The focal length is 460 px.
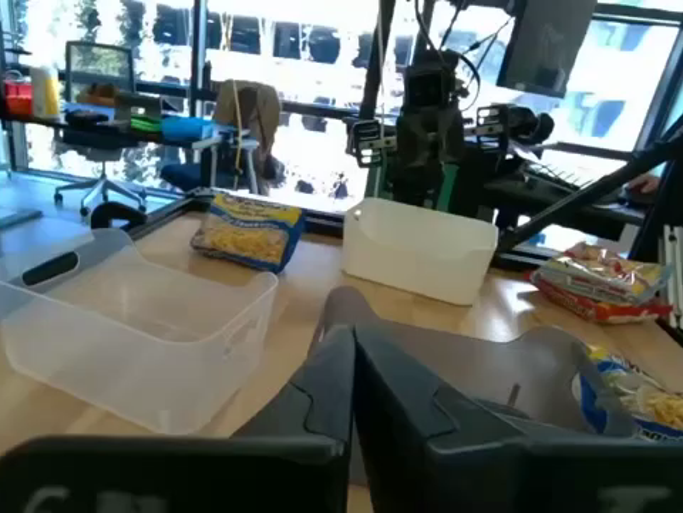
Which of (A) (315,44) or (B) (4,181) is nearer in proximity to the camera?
(A) (315,44)

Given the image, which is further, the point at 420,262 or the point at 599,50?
the point at 599,50

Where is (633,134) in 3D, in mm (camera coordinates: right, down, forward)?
(1788, -746, 2958)

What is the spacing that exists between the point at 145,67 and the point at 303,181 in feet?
4.457

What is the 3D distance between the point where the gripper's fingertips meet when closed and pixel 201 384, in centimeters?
23.3

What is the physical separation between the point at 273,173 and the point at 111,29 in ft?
4.951

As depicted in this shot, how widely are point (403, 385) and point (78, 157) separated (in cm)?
421.6

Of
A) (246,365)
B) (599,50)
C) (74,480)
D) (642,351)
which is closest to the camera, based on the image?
(74,480)

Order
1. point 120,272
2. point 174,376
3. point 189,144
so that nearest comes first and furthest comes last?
point 174,376, point 120,272, point 189,144

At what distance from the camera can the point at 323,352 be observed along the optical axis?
0.090 m

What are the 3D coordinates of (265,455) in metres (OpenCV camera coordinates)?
(-0.006, 0.015, 0.034)

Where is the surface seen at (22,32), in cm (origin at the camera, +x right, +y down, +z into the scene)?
(-226.2, -159.1, 308.3)

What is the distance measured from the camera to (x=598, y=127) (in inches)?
116.80

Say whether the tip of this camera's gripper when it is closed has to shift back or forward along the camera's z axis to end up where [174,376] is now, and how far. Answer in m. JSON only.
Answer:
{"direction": "forward", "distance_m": 0.192}

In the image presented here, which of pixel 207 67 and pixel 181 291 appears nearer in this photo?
pixel 181 291

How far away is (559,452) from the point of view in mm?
36

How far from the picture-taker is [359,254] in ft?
2.011

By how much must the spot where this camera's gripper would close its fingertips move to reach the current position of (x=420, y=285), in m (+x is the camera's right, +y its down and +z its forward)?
(0.099, 0.017, 0.493)

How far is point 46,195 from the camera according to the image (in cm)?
338.9

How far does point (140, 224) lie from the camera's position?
646 mm

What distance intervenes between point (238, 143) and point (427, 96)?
86.40 inches

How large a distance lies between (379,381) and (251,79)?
3.257 meters

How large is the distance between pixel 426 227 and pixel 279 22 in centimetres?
270.7

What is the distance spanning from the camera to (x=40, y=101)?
82.46 inches

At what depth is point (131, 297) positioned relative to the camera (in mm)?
462

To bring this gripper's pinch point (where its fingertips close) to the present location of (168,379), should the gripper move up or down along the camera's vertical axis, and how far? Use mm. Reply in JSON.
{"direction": "down", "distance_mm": 63}

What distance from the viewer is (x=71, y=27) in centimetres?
305.5
